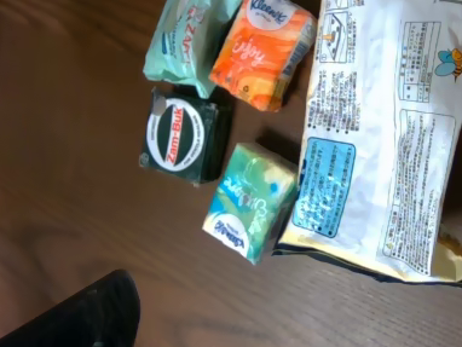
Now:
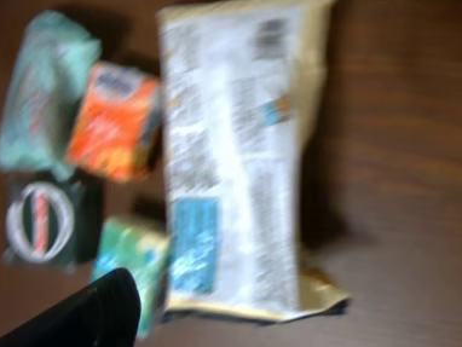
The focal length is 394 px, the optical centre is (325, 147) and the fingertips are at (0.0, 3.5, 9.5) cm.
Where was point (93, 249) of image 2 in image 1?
[218, 171]
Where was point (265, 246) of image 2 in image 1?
[405, 202]
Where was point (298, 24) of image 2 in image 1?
out of view
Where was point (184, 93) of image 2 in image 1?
[340, 30]
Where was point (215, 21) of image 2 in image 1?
out of view
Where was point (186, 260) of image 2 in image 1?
[311, 199]
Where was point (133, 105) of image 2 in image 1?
[283, 35]
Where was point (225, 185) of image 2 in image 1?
[367, 132]
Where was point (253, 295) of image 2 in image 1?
[380, 248]
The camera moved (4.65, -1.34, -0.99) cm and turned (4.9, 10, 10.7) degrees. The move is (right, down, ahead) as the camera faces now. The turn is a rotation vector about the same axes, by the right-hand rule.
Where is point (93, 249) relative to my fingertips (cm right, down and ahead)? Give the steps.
In image 1: (218, 171)
Lens distortion: small
Without the rotation = (218, 171) rotated by (-4.9, -10, -10.7) degrees = (149, 235)
Disparity in x = 149 - 93 = 56 px
Pixels from centre = 149 - 325 = -176 px
Depth = (focal length · move right - pixels from centre · move ahead) / disparity = (394 · 4.65 - (-176) · (-0.99)) / 56 = (1832.1 - 174.24) / 56 = 1657.86 / 56 = 29.6 cm
Right of the camera ≈ -17.6 cm
Down from the camera ≈ 7.7 cm
Offset = (right, down, depth) - fingertips = (-17.6, 7.7, 29.6) - (0.0, 3.5, 9.5) = (-17.6, 4.2, 20.1) cm
If I closed now, would that point be between the fingertips? no
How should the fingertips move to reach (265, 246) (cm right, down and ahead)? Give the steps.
In image 1: (405, 202)
Lens distortion: small
Without the rotation = (405, 202) rotated by (-4.9, -10, -10.7) degrees = (348, 226)
Disparity in x = 348 - 265 = 83 px
Pixels from centre = 348 - 325 = 23 px
Depth = (focal length · move right - pixels from centre · move ahead) / disparity = (394 · 4.65 - 23 · (-0.99)) / 83 = (1832.1 - (-22.77)) / 83 = 1854.87 / 83 = 22.3 cm
Right of the camera = (x - centre x) · depth / focal length = (265 - 325) · 22.3 / 394 = -3.4 cm
Down from the camera = (y - centre y) · depth / focal length = (246 - 147) · 22.3 / 394 = 5.6 cm
Offset = (right, down, depth) - fingertips = (-3.4, 5.6, 22.3) - (0.0, 3.5, 9.5) = (-3.4, 2.1, 12.8) cm
If I closed now, would that point be between the fingertips? no
